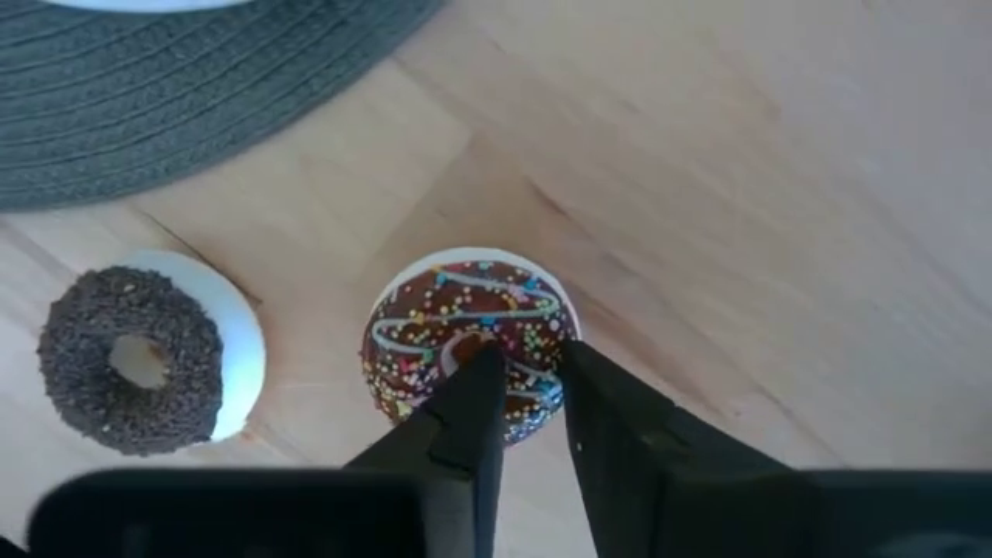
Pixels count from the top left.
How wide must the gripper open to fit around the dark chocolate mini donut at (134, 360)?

I'd estimate 0.041 metres.

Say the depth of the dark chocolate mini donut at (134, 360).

0.116 metres from the camera.

